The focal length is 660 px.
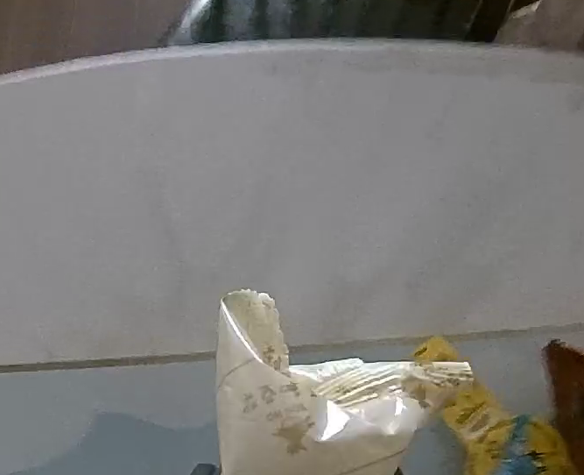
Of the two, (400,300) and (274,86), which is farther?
(274,86)

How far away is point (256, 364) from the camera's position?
12.2 cm

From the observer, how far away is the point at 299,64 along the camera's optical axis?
0.348 meters

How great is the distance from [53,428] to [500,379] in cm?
20.0

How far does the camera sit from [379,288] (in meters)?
0.297

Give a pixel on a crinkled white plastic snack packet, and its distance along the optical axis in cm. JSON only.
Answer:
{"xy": [304, 442], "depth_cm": 12.0}

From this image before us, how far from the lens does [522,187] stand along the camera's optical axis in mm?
328

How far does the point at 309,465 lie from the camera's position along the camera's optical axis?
0.392 feet

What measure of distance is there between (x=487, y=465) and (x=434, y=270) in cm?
9.4

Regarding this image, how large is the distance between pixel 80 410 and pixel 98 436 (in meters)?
0.014

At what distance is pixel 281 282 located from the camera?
11.62 inches

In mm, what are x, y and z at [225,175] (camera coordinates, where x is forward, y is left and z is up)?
(316, 32, 30)

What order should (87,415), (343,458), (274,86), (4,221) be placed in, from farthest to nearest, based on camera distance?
1. (274,86)
2. (4,221)
3. (87,415)
4. (343,458)

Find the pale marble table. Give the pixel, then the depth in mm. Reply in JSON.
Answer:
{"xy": [391, 196], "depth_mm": 319}

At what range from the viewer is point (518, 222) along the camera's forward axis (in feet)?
1.047

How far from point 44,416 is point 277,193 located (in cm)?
14.9

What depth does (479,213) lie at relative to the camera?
1.047 feet

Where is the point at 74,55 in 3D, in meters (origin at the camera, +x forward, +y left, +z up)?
(1.301, 0.454, 0.393)

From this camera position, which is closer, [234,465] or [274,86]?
[234,465]
